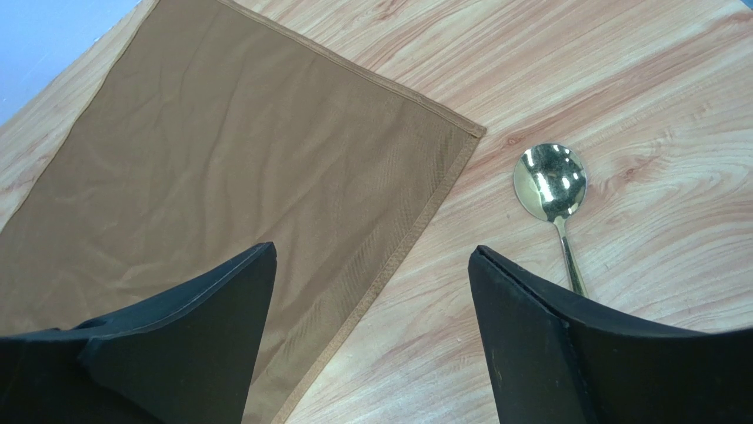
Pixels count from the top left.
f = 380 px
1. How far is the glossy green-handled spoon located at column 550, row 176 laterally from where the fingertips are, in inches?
Right: 4 in.
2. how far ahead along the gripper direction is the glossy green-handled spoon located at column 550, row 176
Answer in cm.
8 cm.
